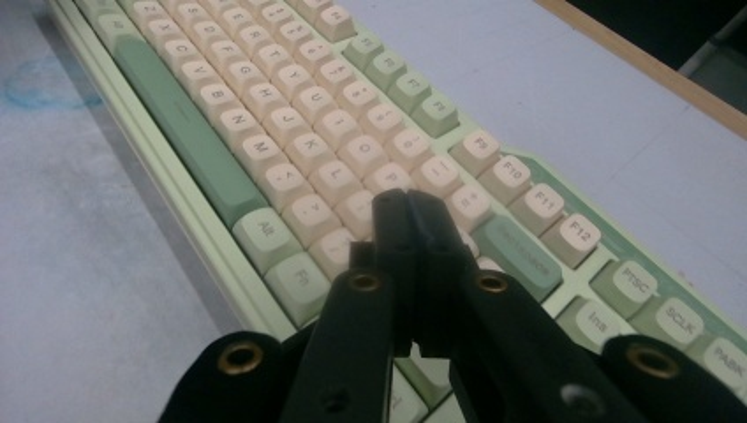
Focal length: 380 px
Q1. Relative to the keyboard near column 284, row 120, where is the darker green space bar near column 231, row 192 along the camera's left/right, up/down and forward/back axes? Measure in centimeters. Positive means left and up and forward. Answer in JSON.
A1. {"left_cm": 1.5, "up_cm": -3.4, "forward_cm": -2.5}

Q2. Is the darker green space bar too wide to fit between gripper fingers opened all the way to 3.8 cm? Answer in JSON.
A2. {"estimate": false}

